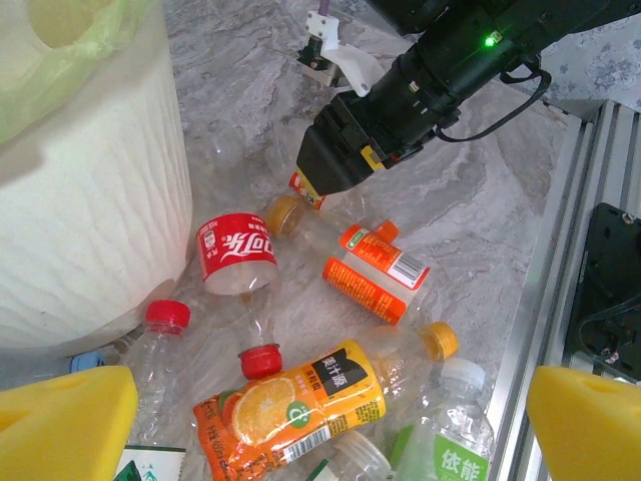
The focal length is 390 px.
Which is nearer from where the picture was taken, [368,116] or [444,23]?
[444,23]

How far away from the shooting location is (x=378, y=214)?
1.368 ft

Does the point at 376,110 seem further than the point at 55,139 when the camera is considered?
Yes

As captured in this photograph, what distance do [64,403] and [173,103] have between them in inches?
8.15

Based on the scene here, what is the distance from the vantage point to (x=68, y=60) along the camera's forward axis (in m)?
0.128

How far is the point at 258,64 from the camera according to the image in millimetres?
508

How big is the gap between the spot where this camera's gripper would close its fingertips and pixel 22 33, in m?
0.132

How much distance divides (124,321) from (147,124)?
0.563ft

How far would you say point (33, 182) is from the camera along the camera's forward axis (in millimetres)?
152

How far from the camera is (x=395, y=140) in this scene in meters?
0.312

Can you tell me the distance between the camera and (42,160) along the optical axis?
0.148m

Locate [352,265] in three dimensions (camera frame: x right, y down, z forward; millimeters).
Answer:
(22, 20, 323)

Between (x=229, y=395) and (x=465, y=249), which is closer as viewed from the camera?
(x=229, y=395)

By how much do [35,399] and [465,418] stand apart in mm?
277

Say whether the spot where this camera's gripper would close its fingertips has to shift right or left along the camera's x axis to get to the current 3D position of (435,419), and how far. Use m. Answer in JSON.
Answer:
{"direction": "right", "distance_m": 0.077}

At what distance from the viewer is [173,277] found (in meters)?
0.329

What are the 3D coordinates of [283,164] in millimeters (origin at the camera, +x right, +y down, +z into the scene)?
(-45, -84, 433)

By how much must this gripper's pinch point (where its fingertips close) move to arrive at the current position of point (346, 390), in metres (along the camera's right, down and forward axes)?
(0.013, 0.067, 0.175)

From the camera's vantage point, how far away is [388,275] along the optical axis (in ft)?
1.032

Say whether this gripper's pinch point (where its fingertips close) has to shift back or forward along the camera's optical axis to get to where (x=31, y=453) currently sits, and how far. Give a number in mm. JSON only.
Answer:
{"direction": "back", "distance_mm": 30}

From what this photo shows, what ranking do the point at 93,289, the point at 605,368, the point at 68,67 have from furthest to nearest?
the point at 605,368 > the point at 93,289 > the point at 68,67

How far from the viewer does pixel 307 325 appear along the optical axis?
0.349 m

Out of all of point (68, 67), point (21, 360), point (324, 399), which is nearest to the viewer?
point (68, 67)

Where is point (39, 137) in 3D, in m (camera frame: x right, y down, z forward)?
(-0.103, -0.037, 0.140)

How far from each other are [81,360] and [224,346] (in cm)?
10.4

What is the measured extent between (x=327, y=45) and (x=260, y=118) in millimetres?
169

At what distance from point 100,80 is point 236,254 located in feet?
0.572
